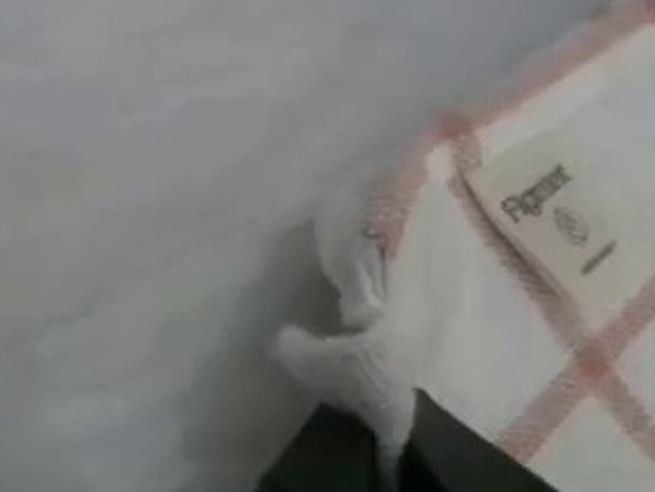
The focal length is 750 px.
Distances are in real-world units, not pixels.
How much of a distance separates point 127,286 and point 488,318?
0.067m

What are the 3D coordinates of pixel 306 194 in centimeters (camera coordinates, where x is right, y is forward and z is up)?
(-0.4, 14.7, 1.0)

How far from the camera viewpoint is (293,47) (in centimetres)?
16.0

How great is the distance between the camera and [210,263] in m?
0.133

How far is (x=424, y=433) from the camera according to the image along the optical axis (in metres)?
0.089

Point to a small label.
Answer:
(543, 201)

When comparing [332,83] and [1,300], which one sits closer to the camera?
[1,300]

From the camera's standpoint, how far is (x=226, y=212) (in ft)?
0.454

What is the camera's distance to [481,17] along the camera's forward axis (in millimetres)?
189

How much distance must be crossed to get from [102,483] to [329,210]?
2.53 inches

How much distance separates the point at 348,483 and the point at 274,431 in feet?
0.167

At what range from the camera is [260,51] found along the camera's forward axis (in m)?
0.156

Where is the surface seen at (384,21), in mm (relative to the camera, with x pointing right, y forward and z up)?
(13, 174, 51)

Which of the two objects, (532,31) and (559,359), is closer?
(559,359)

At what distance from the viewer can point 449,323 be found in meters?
0.138

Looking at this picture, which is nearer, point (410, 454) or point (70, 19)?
point (410, 454)

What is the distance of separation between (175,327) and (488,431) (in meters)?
0.058

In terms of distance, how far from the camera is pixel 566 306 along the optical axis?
0.151 meters
